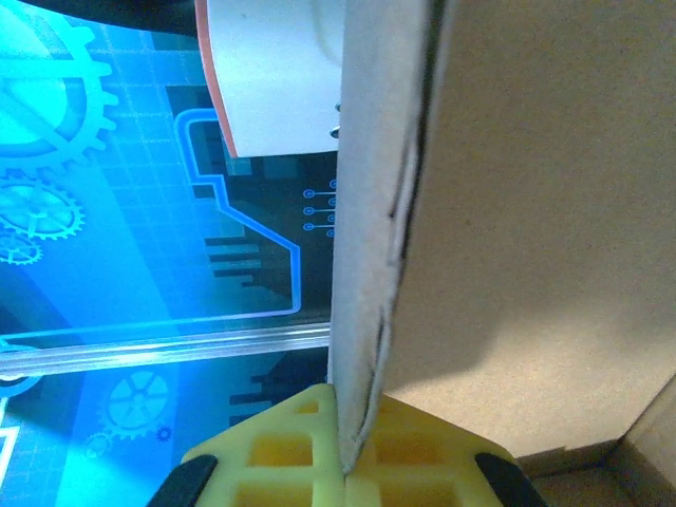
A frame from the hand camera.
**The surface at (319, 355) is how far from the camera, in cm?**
92.4 centimetres

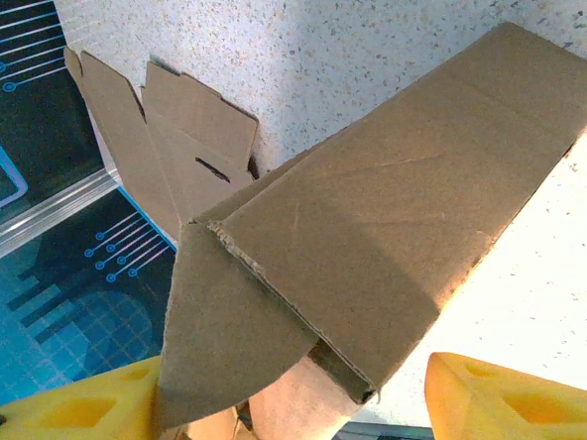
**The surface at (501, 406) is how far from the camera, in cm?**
6.4 centimetres

